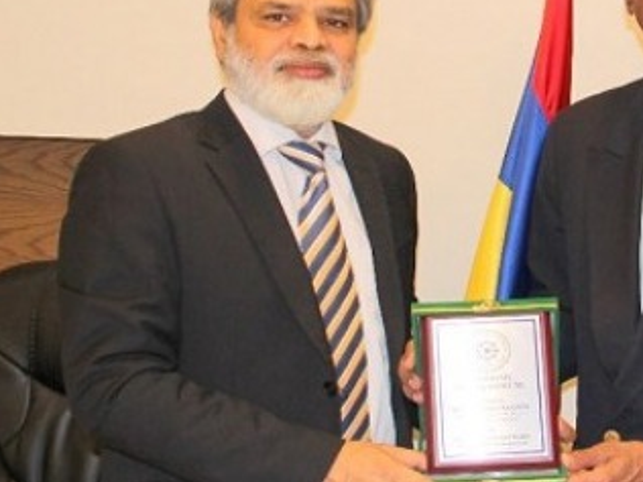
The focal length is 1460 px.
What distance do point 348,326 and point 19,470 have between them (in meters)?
0.64

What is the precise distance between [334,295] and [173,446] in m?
0.35

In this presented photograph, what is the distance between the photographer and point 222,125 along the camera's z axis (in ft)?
7.48

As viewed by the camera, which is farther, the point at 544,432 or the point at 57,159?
the point at 57,159

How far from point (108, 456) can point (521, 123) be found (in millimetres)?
1127

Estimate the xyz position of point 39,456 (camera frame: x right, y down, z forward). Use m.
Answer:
(-0.47, 0.36, 2.45)

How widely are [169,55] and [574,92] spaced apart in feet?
3.03

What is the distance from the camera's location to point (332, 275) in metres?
2.21

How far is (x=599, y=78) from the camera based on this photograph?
128 inches

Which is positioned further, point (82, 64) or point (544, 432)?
point (82, 64)

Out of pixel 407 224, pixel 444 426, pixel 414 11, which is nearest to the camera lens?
pixel 444 426

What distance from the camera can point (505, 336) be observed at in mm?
2063

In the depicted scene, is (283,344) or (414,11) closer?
(283,344)

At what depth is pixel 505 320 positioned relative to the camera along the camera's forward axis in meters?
2.07

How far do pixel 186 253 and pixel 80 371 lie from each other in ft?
0.74

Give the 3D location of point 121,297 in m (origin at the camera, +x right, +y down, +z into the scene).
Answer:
(-0.28, 0.08, 2.09)

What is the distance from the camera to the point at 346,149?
7.99 feet

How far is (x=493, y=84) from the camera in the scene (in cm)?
328

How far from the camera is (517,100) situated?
129 inches

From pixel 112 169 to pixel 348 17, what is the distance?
1.59 ft

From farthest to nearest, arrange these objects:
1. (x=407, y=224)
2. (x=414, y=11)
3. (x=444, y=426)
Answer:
(x=414, y=11) > (x=407, y=224) > (x=444, y=426)

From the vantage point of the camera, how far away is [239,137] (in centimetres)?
226

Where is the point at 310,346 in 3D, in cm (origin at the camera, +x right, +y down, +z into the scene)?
(-2, 15, 213)
